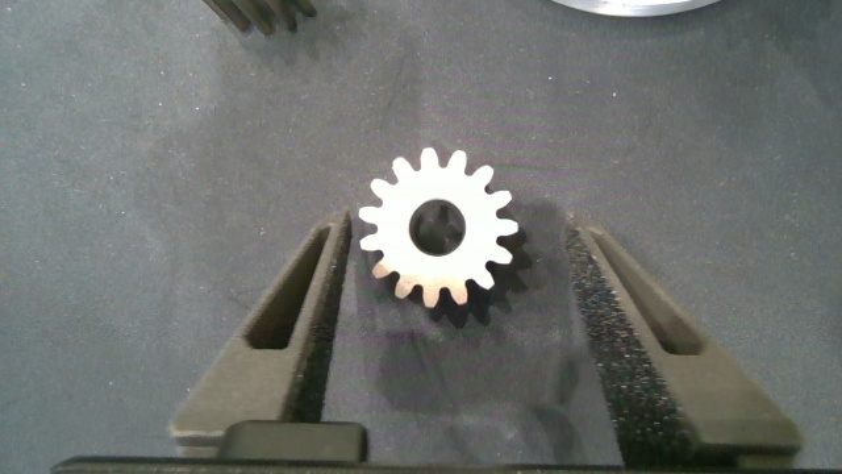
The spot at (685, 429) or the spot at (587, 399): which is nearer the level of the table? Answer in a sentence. The one that's lower is the spot at (587, 399).
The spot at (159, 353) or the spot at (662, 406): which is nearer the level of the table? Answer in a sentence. Of the spot at (159, 353) and the spot at (662, 406), the spot at (159, 353) is lower.
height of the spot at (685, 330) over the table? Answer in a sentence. The spot at (685, 330) is 5.3 cm above the table.
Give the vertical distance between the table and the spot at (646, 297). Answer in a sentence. Relative to the table, the height of the spot at (646, 297) is 4.4 cm.
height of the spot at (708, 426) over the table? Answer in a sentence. Relative to the table, the height of the spot at (708, 426) is 7.3 cm.
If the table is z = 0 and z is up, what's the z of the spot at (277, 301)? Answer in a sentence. The spot at (277, 301) is 5.2 cm above the table.
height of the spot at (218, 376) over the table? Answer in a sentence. Measured up from the table, the spot at (218, 376) is at 7.0 cm.
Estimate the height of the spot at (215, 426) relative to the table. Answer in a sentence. Measured up from the table, the spot at (215, 426) is at 7.7 cm.
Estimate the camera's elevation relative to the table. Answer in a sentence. The lens's height over the table is 14.0 cm.
